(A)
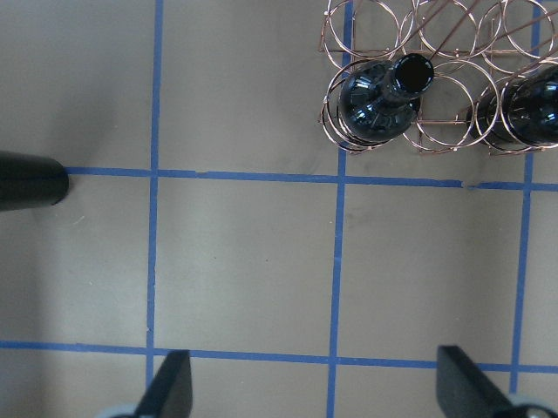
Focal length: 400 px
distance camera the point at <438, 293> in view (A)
53.1 cm
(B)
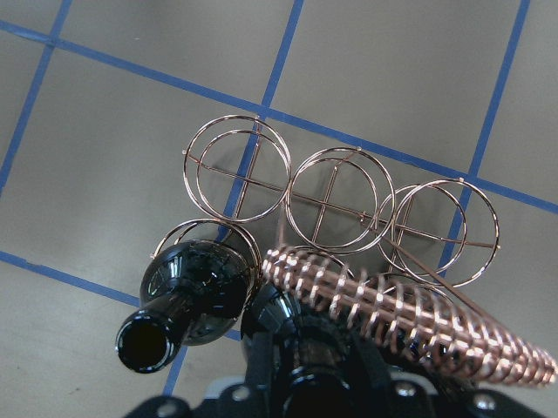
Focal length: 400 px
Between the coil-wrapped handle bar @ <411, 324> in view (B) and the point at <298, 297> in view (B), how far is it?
3.2 cm
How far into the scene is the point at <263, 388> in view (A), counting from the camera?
54.5 cm
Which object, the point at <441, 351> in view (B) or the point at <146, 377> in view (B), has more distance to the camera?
the point at <146, 377> in view (B)
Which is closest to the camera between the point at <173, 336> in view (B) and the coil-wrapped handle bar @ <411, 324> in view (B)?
the coil-wrapped handle bar @ <411, 324> in view (B)
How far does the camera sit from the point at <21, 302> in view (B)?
43.5 cm
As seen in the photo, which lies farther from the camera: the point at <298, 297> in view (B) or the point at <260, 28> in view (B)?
the point at <260, 28> in view (B)
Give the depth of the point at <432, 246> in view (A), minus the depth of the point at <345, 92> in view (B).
8.8 cm
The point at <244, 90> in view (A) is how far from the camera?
52.3 cm
